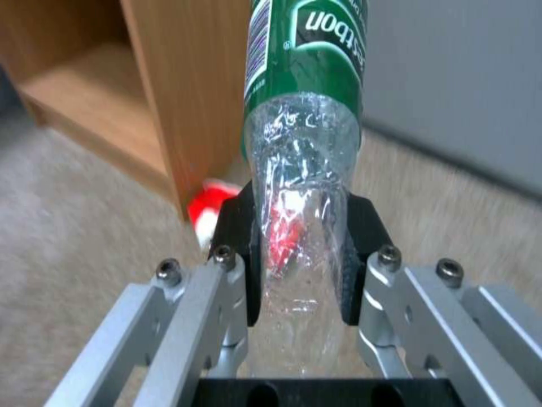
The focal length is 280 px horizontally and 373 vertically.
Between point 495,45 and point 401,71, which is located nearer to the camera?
point 495,45

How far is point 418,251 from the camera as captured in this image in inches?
15.07

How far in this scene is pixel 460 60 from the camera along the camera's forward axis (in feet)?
1.303

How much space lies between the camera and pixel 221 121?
0.425 meters

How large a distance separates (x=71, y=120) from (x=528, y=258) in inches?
27.82

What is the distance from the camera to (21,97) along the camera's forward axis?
515mm

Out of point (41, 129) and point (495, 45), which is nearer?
point (495, 45)

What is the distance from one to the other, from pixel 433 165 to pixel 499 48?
0.512 feet

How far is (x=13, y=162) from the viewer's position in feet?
1.615

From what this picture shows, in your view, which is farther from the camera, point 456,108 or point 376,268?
point 456,108

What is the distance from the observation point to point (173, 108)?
33.1 cm

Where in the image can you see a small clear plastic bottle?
(302, 158)

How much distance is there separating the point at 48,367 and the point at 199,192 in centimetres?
23.6

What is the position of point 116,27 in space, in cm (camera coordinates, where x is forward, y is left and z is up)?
(62.4, 35.6, 30.8)

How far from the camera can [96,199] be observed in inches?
17.35

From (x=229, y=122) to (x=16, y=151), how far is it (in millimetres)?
416

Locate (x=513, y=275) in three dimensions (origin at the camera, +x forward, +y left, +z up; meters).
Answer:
(0.362, -0.322, -0.068)

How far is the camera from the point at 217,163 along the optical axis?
1.465ft
